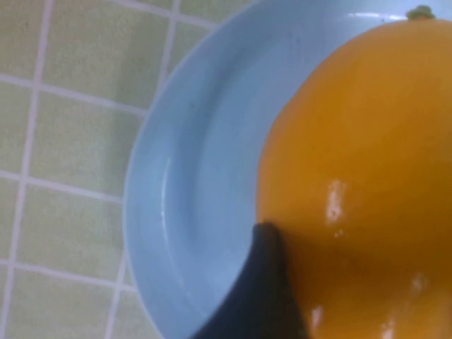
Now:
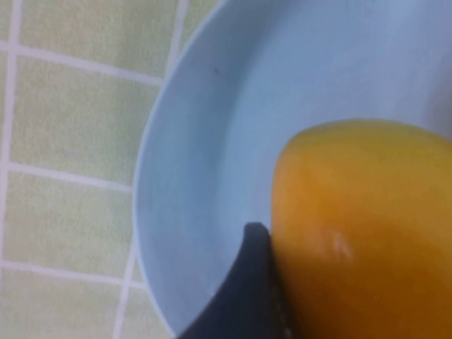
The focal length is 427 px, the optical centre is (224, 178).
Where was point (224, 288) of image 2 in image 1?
on the gripper
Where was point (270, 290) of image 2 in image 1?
on the gripper
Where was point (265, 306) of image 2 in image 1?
on the gripper
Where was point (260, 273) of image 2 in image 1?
on the gripper
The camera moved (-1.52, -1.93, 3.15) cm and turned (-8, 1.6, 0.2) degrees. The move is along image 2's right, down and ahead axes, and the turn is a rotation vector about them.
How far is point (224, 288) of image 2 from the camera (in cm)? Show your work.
In image 1: it moves with the camera, so can't triangulate
Depth by eye ~ 8.2 cm
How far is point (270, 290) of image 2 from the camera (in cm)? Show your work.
In image 1: it moves with the camera, so can't triangulate
Depth by eye ~ 8.2 cm
